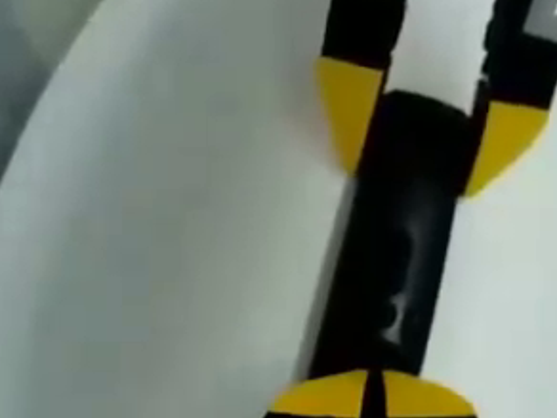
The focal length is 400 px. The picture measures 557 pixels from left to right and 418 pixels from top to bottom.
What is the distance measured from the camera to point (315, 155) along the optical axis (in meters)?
0.161

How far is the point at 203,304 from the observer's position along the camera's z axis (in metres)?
0.152

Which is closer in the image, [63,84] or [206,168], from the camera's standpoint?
[206,168]

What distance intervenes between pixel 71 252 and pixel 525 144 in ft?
0.607

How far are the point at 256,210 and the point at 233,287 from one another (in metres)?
0.031

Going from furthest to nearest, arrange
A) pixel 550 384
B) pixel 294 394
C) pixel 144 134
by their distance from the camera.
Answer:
pixel 144 134 → pixel 550 384 → pixel 294 394

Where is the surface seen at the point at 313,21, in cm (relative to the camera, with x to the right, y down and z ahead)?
(1.4, -8.8, 17.7)

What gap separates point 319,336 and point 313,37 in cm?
13.0

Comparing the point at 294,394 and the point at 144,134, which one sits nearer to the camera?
the point at 294,394

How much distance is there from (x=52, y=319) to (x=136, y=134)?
0.092 meters

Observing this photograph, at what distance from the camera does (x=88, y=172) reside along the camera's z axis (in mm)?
171

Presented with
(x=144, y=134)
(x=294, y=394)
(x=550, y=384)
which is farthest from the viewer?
(x=144, y=134)

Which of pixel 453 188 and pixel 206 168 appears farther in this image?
pixel 206 168

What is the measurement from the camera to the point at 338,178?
157mm

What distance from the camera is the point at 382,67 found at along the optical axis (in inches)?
4.44

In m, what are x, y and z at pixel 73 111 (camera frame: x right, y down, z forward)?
(-0.106, -0.045, 0.181)

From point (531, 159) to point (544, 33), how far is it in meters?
0.077

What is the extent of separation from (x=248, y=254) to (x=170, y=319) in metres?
0.041

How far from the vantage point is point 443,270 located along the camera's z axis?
136 mm

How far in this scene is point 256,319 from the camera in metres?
0.148

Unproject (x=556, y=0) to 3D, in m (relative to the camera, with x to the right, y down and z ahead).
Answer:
(0.074, -0.058, 0.081)

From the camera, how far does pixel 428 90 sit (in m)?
0.162

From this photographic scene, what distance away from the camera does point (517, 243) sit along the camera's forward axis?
0.467 ft
